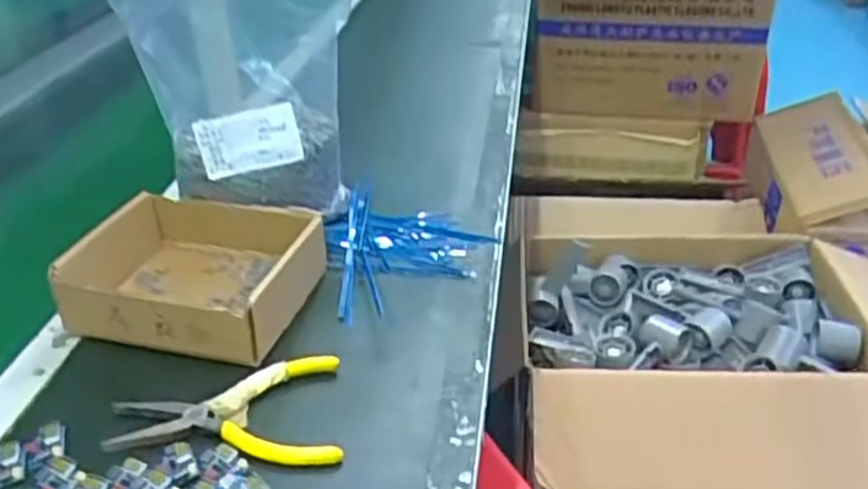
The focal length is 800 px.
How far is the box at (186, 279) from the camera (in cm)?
62.8
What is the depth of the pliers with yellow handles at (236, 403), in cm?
51.7
